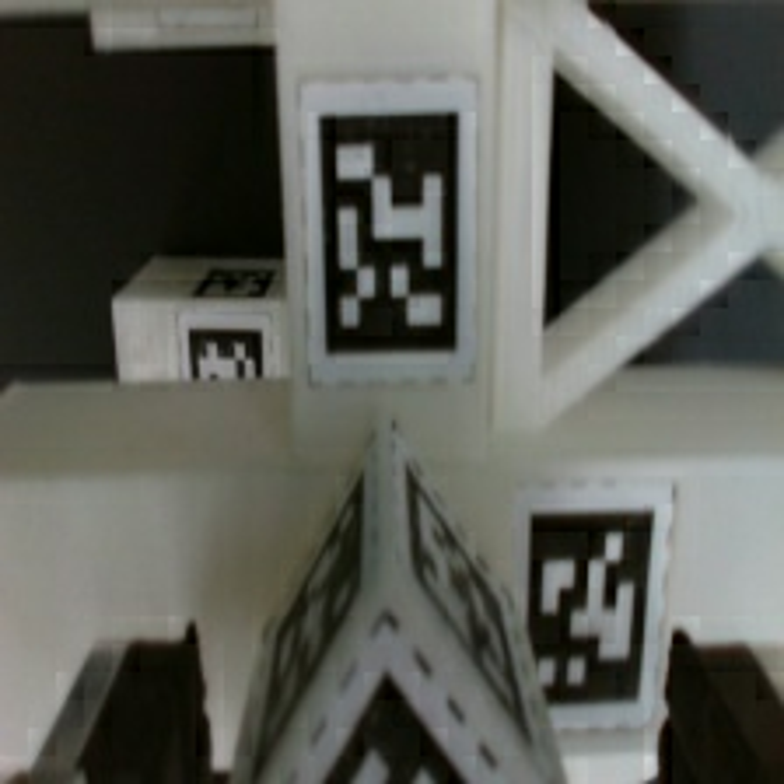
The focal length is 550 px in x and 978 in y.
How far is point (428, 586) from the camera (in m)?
0.061
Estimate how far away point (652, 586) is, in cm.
9.0
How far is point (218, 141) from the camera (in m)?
0.172
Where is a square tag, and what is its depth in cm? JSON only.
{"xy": [390, 166], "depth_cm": 7.9}
